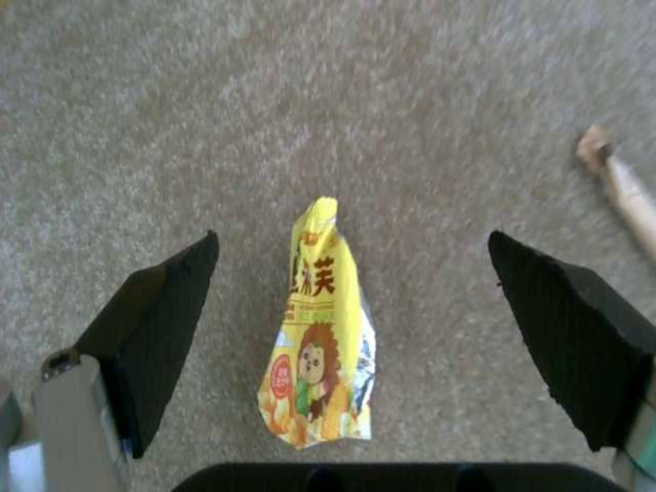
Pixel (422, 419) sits 196 mm from the camera.
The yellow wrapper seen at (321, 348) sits 187 mm from the camera.
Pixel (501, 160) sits 208 mm from the camera.
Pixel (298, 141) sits 226 mm from the camera.
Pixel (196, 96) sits 240 mm from the camera.
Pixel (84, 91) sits 252 mm from the camera.
